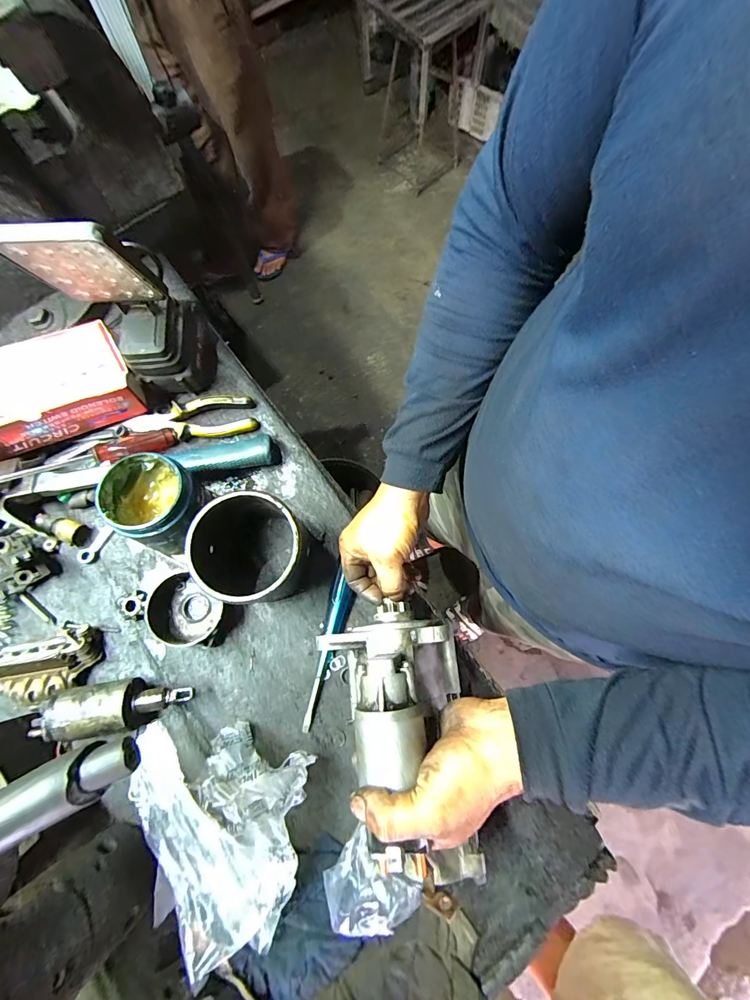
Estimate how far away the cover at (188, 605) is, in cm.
44.4
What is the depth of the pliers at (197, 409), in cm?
50.8
